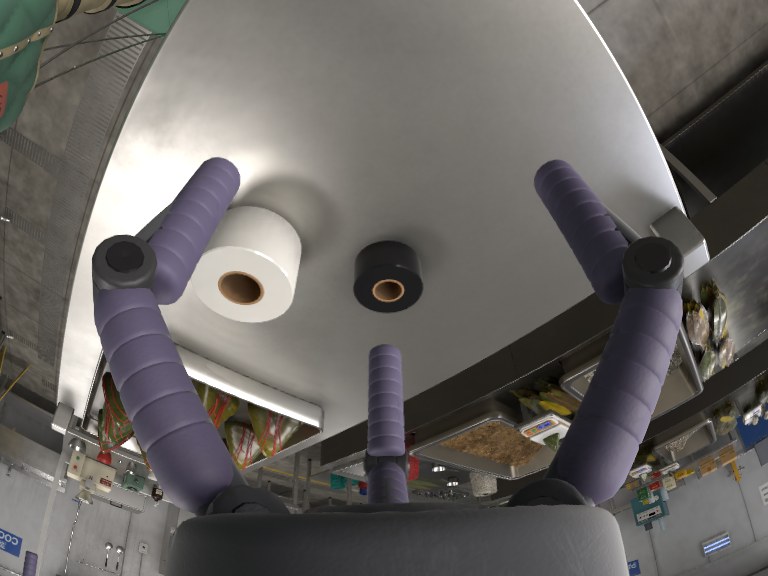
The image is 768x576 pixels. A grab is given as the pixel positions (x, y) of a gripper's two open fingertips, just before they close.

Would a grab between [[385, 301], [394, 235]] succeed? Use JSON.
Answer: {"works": true}

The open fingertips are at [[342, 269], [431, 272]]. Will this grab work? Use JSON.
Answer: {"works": true}

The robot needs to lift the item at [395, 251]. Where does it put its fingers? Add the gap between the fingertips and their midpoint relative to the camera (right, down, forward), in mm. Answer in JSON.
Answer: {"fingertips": [[341, 273], [433, 268]], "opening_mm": 77, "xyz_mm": [3, -14, 327]}

